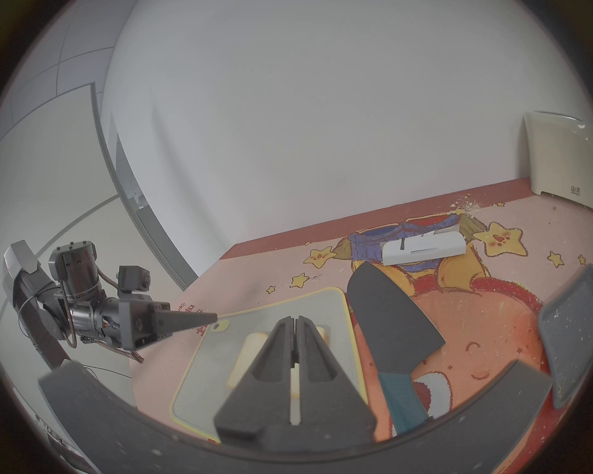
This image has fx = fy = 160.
Measured from the camera, is pixel x=221, y=261 farther than pixel x=406, y=254? Answer yes or no.
Yes

Which one is more distant from the lens: pixel x=273, y=248 or pixel x=369, y=256?
Pixel x=273, y=248

camera to pixel x=278, y=241 longer than camera to pixel x=369, y=167? Answer yes or no.
Yes

Check whether the distance from the camera to pixel x=258, y=173 exceeds 1 metre. Answer yes or no.
No

Q: distance between pixel x=369, y=256 and pixel x=278, y=241?
About 0.311 metres

Q: distance between pixel x=406, y=254 and pixel x=369, y=167?
About 0.234 metres

Taking depth into account, what's the distance between pixel x=221, y=261 and pixel x=258, y=173?
About 0.365 metres

